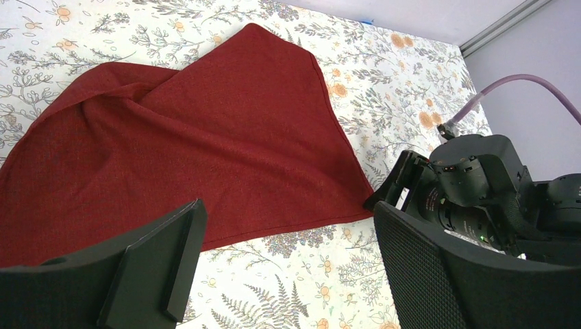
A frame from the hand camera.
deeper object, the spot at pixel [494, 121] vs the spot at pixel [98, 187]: The spot at pixel [494, 121]
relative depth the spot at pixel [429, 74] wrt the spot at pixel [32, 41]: 0.357 metres
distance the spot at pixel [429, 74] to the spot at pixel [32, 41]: 0.731 metres
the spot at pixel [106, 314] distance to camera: 0.071 metres
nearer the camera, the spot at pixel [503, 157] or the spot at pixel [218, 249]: The spot at pixel [503, 157]
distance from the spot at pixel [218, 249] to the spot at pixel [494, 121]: 0.806 metres
